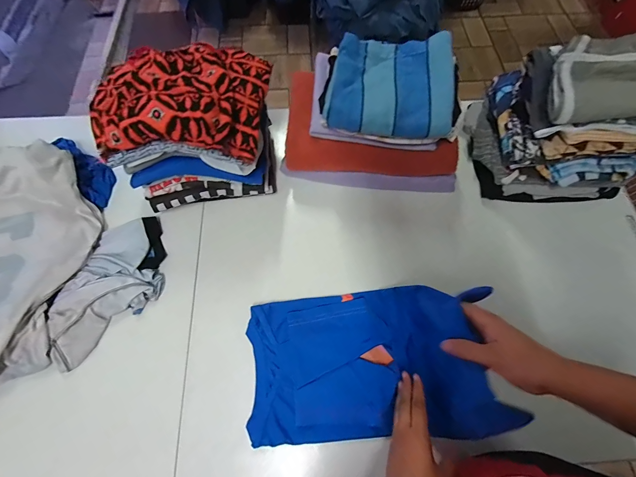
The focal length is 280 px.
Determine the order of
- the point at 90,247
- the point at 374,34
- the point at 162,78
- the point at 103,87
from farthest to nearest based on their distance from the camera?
the point at 374,34, the point at 90,247, the point at 103,87, the point at 162,78

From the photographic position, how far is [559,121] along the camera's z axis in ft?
1.42

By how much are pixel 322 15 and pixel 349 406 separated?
170.9cm

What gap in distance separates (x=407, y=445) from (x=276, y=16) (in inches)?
92.03

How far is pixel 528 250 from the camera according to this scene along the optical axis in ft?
1.86

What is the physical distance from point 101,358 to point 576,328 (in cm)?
85.8

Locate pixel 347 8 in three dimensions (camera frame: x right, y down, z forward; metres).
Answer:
(0.133, -1.055, 1.293)

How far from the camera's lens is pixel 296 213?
0.60m

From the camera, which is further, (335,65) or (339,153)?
(339,153)

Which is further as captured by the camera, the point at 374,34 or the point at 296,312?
the point at 374,34

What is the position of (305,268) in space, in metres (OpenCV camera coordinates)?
(-0.024, 0.059, 0.550)

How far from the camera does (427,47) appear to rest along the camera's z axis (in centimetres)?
48.1

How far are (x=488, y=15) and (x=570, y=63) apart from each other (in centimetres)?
236.7

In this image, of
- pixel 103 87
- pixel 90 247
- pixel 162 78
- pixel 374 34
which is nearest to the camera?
pixel 162 78

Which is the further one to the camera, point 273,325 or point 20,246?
point 20,246

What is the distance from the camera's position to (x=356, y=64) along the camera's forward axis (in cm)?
49.6

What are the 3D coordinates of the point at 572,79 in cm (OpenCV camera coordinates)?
(38.9, -24.3, 43.0)

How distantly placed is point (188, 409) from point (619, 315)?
0.79 metres

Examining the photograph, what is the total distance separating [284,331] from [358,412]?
174 mm

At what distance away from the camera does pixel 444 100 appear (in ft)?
1.52

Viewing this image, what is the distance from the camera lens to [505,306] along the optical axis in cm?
54.3

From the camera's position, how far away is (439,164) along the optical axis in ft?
1.84

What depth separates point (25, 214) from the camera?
58.6 centimetres
